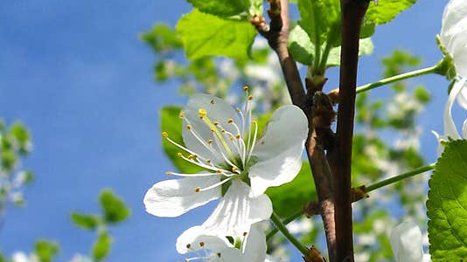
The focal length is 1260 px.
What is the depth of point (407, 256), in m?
0.233
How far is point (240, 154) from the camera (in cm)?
24.3
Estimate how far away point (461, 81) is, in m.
0.245
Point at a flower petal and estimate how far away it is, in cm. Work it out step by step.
Location: (228, 217)
Opposite edges: (176, 249), (267, 196)
Size in pixels = sqrt((267 - 176)^2 + (249 - 196)^2) = 105 px
Real size: about 1.9 cm
Distance = focal length * real size / size in pixels = 1260 * 1.9 / 105 = 22.8 cm
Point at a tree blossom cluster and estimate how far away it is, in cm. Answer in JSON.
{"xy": [229, 227], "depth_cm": 22.2}
